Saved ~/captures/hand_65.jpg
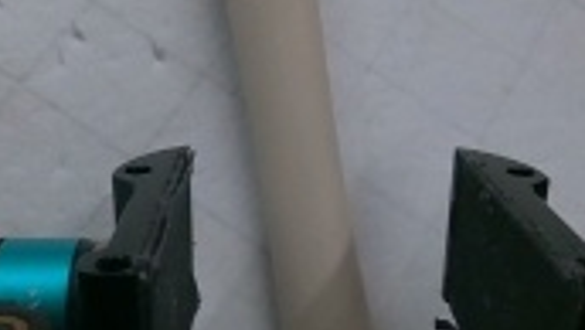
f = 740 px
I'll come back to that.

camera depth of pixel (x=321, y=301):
11.7 cm
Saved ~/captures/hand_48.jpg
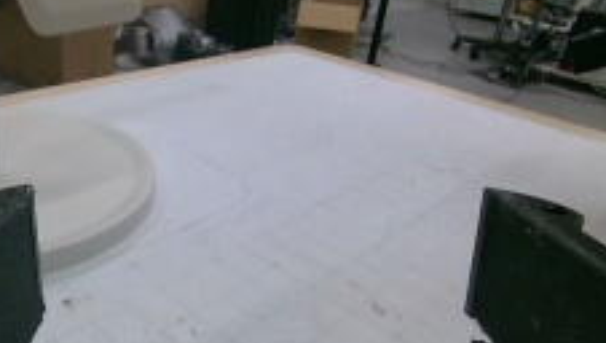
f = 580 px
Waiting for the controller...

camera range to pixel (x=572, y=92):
342.5 cm
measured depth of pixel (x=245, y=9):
155.1 cm
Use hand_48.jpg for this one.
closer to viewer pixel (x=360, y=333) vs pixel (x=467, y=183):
pixel (x=360, y=333)
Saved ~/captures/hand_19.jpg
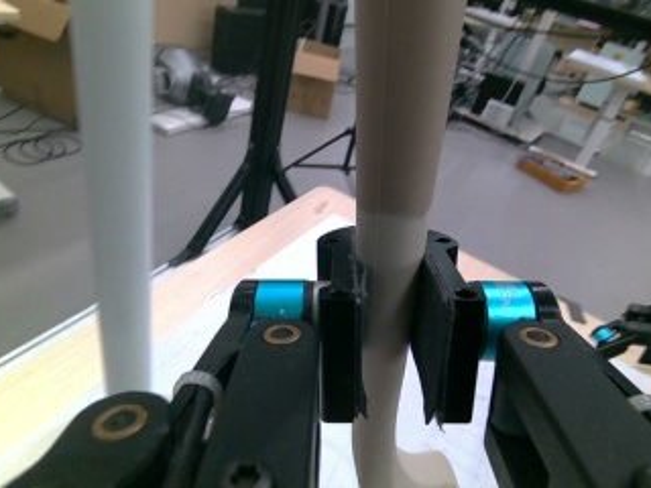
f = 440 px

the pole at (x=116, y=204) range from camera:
14.0 cm
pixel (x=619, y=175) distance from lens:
327.7 cm
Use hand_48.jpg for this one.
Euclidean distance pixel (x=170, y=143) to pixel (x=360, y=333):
22.3 cm
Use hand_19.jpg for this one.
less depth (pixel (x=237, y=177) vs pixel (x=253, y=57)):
pixel (x=237, y=177)
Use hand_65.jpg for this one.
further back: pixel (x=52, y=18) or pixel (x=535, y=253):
pixel (x=52, y=18)
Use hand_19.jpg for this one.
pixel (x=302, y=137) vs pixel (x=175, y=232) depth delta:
92.7 cm
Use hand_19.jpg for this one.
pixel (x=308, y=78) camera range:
265.6 cm
